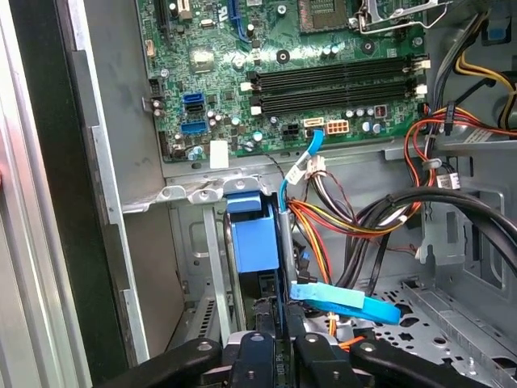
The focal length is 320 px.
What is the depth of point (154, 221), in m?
0.27
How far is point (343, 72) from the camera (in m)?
0.28
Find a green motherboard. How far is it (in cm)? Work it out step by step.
Position in the image: (241, 70)
Opposite edges: (149, 81), (424, 81)
Size in the image = 424 - 149 = 275 px
True size ≈ 23.5 cm
Depth = focal length · true size / size in the image = 320 · 23.5 / 275 = 27.3 cm
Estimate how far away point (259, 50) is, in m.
0.28
